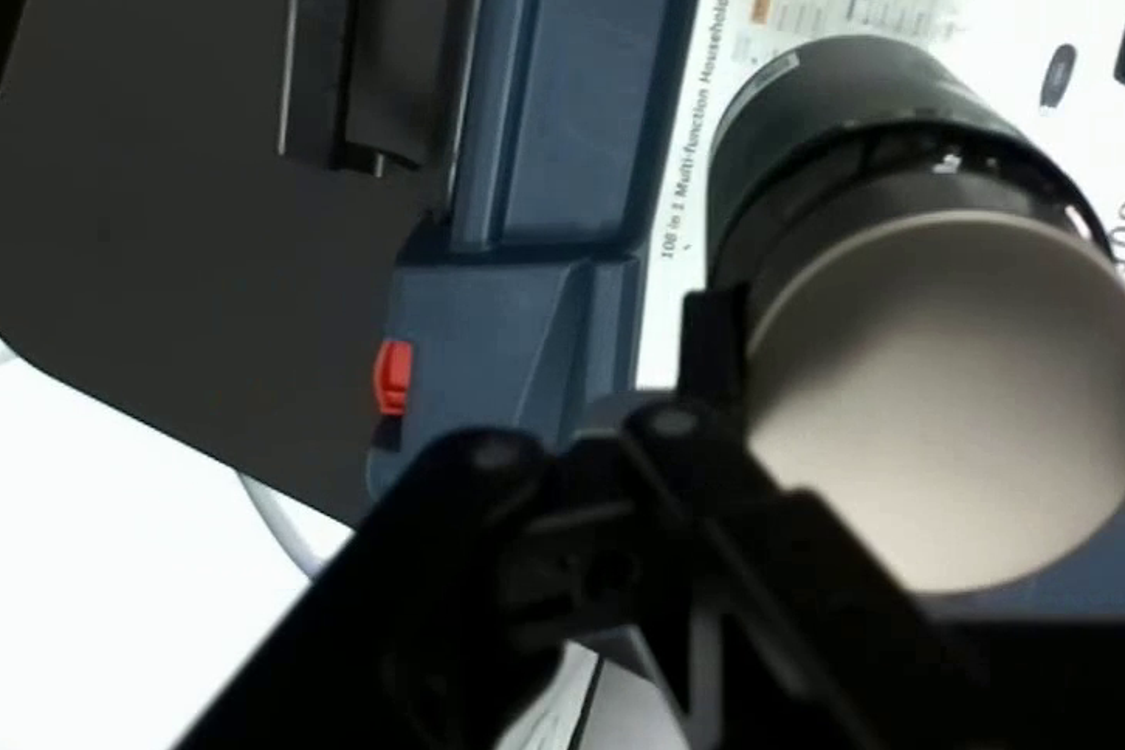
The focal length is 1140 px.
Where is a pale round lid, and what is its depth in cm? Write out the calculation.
Location: (955, 358)
Edges: (812, 263), (1114, 511)
Size in the image = sqrt((1114 - 812)**2 + (511 - 263)**2) = 391 px
Real size ~ 5.2 cm
Distance from the camera = focal length * real size / size in the image = 1140 * 5.2 / 391 = 15.2 cm
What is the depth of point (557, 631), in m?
0.116
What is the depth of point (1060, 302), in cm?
14.3
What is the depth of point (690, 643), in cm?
10.8
